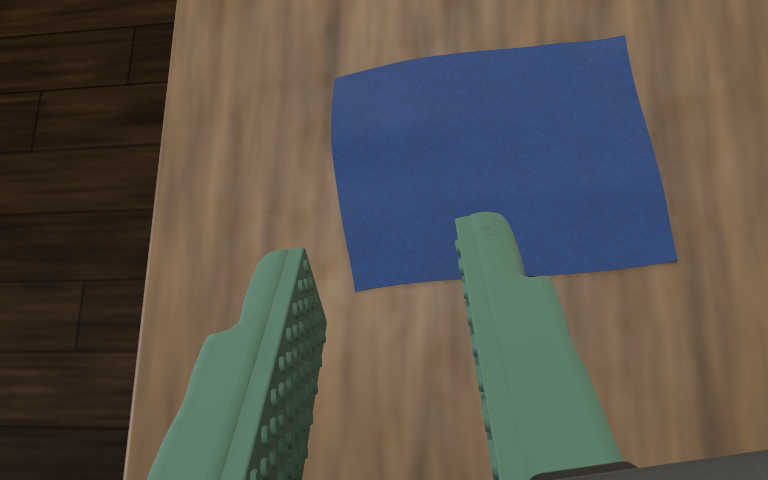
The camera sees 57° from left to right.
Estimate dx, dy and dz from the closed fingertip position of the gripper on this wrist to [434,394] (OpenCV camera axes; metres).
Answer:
(0.020, 0.059, 0.150)

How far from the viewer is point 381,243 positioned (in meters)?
0.32

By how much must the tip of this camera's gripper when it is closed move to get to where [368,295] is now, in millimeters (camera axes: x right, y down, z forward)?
(-8, 18, 167)

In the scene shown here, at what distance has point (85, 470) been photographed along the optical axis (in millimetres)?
1156

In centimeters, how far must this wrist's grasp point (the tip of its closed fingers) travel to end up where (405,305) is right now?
16.5

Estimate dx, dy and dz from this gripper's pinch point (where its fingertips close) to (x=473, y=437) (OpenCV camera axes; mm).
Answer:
(36, 75, 143)

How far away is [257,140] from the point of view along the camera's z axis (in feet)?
1.15

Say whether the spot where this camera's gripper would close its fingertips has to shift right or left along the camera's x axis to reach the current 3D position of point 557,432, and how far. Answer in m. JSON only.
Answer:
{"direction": "right", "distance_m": 0.020}

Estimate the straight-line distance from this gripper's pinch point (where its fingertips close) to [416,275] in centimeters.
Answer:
16.5

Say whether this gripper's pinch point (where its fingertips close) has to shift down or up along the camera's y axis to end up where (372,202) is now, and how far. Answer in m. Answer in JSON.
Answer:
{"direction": "up", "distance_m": 0.024}

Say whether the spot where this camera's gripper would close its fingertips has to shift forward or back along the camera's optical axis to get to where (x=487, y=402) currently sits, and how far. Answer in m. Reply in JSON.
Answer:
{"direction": "back", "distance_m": 0.058}

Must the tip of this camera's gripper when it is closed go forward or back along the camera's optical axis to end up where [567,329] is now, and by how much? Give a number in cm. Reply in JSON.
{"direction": "back", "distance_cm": 4.8}

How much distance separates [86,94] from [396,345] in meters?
1.23

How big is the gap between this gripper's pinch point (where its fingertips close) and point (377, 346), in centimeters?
16.5

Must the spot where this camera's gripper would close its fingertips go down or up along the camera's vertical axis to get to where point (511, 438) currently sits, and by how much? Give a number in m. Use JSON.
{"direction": "down", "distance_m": 0.017}

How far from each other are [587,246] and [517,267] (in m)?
0.19

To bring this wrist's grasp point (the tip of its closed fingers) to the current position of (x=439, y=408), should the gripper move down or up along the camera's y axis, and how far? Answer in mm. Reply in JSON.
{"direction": "down", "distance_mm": 64}

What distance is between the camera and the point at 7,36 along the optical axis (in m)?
1.43

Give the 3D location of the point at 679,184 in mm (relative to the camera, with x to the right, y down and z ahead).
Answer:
(128, -24, 308)

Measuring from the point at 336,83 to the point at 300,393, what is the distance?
24.8 cm
